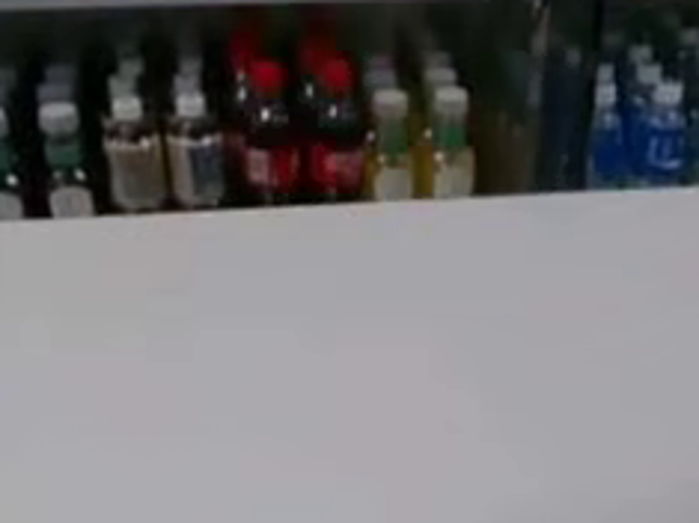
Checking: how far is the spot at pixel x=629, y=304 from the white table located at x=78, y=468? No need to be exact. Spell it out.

Nineteen centimetres.

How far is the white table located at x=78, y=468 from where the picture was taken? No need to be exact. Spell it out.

Twenty-eight centimetres.

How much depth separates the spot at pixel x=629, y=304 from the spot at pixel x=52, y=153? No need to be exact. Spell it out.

Seventy-seven centimetres.

